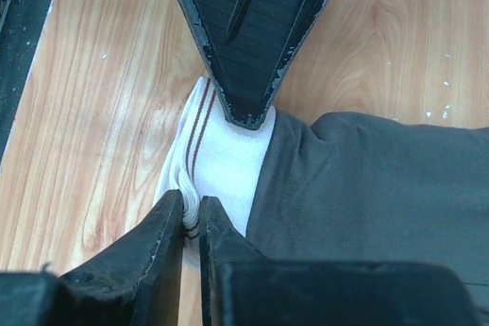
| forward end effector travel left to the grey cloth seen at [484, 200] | 1.4 centimetres |
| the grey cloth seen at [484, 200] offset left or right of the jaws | Right: 12.3 centimetres |
